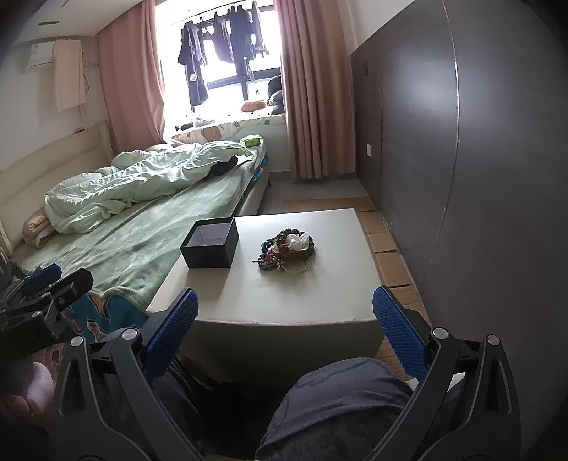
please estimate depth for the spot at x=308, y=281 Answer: The camera is 39.0 cm from the spot at x=308, y=281.
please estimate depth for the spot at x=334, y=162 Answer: The camera is 191.1 cm from the spot at x=334, y=162.
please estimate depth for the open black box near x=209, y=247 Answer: The camera is 42.5 cm from the open black box near x=209, y=247.
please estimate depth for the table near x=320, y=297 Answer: The camera is 35.0 cm from the table near x=320, y=297.
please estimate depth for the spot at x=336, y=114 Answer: The camera is 164.8 cm from the spot at x=336, y=114.
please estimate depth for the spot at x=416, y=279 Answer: The camera is 83.5 cm from the spot at x=416, y=279.
